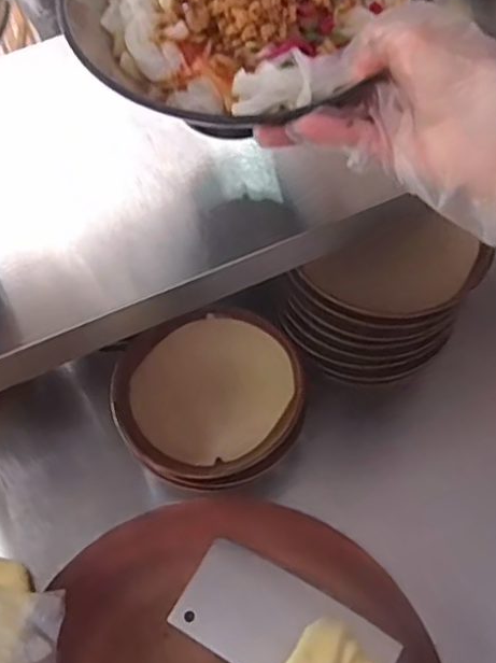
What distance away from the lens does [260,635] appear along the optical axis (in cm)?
56.5

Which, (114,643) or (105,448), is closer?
(114,643)

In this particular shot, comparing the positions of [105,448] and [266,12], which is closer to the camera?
[266,12]

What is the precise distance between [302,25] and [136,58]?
0.331 ft

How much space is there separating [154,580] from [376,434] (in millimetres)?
329

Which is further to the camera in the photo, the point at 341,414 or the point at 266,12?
the point at 341,414

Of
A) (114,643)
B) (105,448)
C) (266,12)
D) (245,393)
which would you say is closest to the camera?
(266,12)

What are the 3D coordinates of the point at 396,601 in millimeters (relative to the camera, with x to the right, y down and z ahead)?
(134, 247, 584)

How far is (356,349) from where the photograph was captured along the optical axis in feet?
2.16

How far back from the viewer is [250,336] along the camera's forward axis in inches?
26.58

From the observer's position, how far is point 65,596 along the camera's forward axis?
584mm

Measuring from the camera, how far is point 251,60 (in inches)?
15.92

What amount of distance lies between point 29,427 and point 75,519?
0.13 m

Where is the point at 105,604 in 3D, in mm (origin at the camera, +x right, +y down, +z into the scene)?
(-133, 256, 584)

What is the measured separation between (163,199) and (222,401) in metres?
0.24

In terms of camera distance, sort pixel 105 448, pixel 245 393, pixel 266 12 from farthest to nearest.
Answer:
1. pixel 105 448
2. pixel 245 393
3. pixel 266 12

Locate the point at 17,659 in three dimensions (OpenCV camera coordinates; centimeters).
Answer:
(-20.6, 29.4, 55.0)

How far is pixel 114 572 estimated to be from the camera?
597mm

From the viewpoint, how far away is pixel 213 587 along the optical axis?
23.24 inches

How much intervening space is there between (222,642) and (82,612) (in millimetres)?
132

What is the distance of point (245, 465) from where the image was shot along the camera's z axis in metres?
0.62

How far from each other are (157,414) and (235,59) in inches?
14.45

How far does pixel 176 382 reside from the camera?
0.67m
